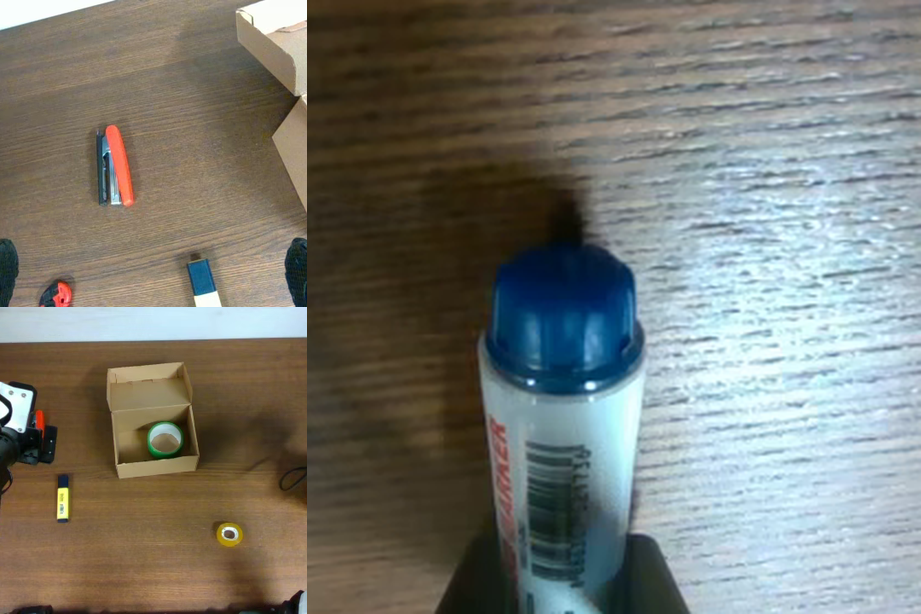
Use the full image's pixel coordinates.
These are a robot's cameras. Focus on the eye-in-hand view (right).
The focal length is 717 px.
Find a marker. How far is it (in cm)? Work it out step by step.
Location: (561, 452)
Endpoints: (493, 473), (634, 473)
Apparent size = 634 − 493 = 141 px
True size ≈ 1.4 cm
Depth = focal length × true size ÷ apparent size = 717 × 1.4 ÷ 141 = 7.1 cm
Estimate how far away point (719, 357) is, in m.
0.082
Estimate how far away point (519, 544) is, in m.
0.075
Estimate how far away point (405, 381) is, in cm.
7.9
